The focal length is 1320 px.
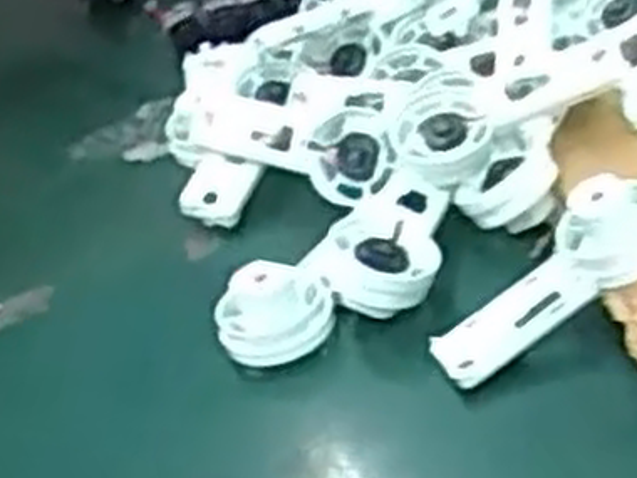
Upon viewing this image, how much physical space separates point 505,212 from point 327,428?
0.351ft

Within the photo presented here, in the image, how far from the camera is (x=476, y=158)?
1.675 feet

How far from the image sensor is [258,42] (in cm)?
63.0

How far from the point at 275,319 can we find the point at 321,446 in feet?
0.183

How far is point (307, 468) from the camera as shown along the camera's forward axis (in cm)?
45.2

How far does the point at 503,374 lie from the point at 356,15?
24.8 cm

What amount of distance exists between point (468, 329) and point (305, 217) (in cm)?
13.1

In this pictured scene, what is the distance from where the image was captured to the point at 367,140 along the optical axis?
55.4 cm

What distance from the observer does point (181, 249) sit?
23.08 inches

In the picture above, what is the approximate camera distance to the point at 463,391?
17.42 inches

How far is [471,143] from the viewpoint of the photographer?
51.1cm

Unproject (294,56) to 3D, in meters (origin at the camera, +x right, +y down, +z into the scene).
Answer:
(-0.010, -0.087, 0.642)

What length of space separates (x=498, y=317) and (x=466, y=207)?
75 millimetres

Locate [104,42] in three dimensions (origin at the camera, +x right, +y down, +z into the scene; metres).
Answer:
(-0.129, -0.121, 0.859)

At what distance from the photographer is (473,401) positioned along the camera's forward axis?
441mm

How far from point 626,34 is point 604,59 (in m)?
0.040

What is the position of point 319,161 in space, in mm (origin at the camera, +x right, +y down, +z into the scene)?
(1, -32, 565)

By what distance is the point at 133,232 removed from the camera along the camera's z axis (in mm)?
612
